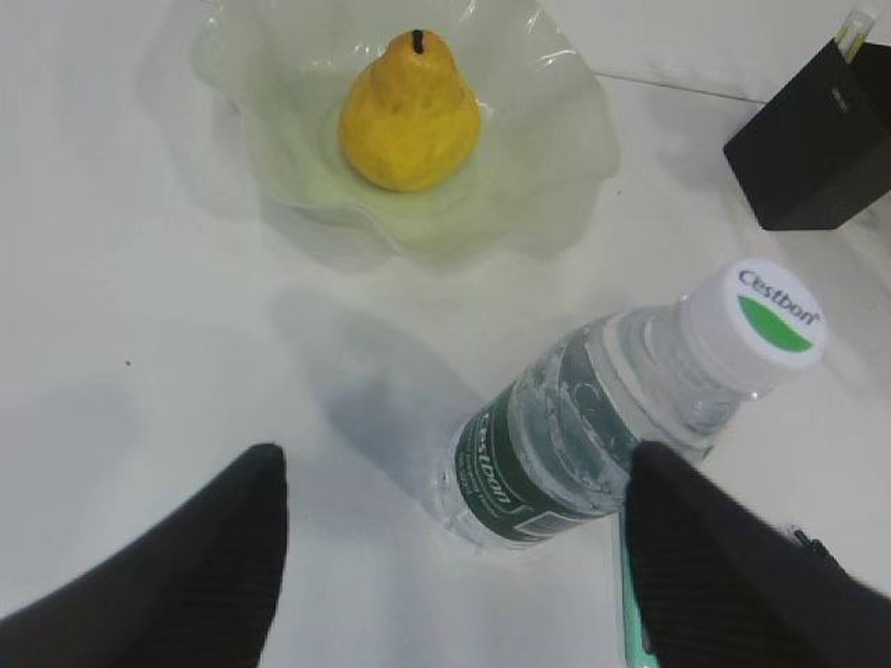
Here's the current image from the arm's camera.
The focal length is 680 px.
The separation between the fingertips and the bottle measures 95 mm.
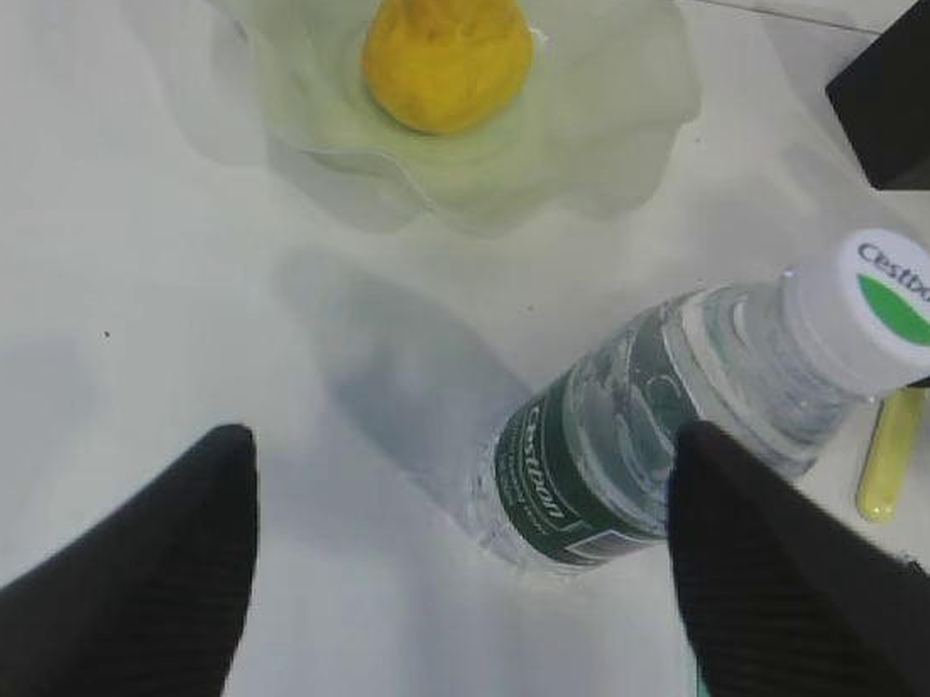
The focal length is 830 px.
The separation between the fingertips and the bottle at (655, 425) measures 101 mm.
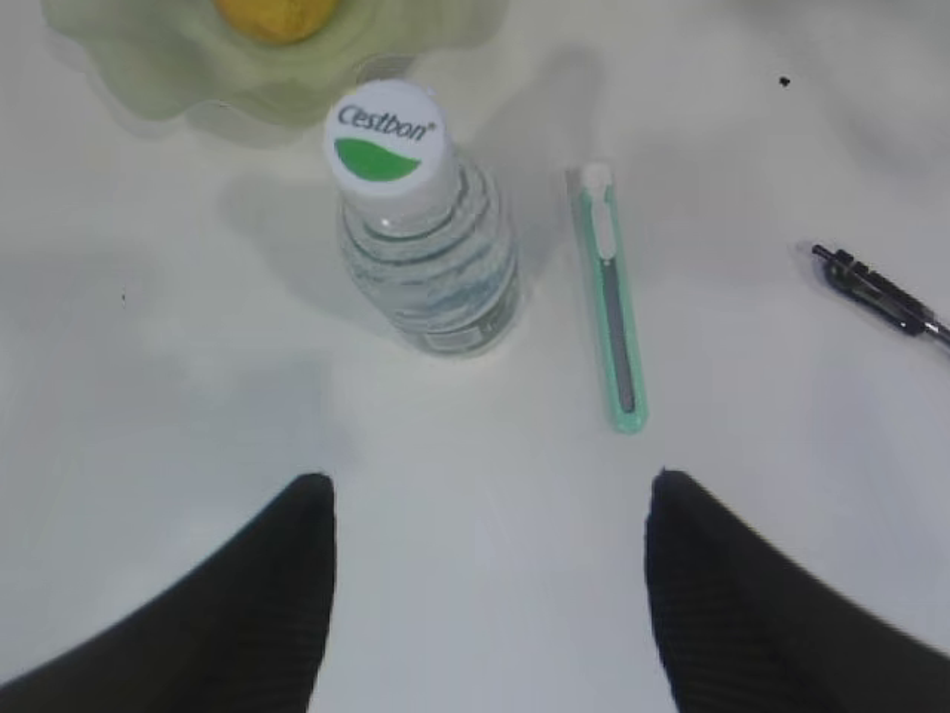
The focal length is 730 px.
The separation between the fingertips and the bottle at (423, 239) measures 104 mm.
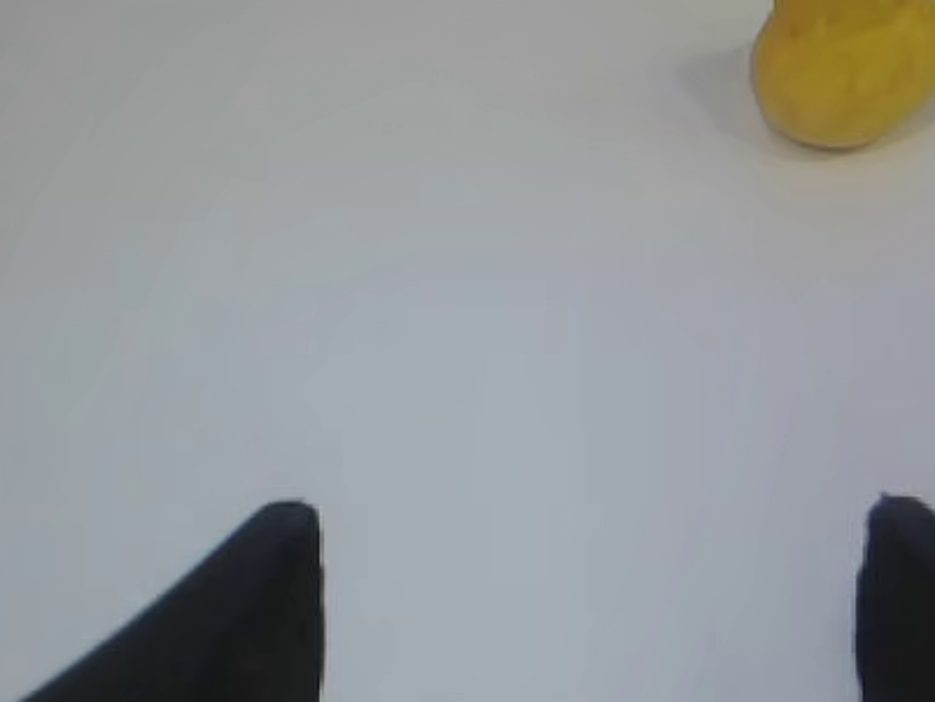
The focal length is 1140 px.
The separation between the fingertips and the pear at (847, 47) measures 331 mm.
